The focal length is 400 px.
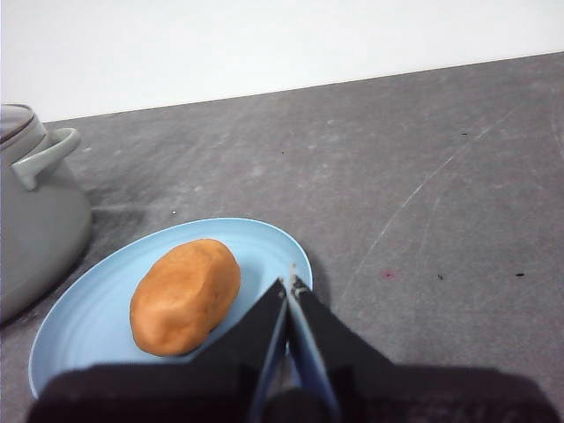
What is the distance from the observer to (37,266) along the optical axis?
1.072 ft

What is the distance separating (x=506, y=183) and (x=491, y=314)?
16.5 cm

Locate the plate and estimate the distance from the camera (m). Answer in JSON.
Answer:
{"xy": [79, 318], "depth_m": 0.309}

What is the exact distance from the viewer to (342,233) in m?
0.358

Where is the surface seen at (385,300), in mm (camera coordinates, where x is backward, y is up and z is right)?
(-283, -64, 69)

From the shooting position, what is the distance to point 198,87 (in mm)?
814

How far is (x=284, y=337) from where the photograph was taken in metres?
0.113

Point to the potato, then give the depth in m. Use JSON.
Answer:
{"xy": [185, 296], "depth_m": 0.245}

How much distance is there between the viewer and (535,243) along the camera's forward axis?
0.991 feet

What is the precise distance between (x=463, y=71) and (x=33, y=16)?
0.821 metres

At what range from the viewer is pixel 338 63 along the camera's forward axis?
28.93 inches

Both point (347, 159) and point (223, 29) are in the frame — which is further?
point (223, 29)

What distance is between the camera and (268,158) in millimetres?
525

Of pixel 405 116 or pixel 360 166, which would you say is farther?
pixel 405 116

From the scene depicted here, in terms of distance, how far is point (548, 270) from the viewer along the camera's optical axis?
27.8 centimetres

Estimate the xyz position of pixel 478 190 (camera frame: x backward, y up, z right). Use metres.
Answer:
(-0.372, 0.018, 0.176)

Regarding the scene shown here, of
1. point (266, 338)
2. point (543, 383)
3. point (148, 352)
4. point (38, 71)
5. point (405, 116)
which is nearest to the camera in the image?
point (266, 338)

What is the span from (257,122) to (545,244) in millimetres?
458

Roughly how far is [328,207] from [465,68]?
45.4 centimetres
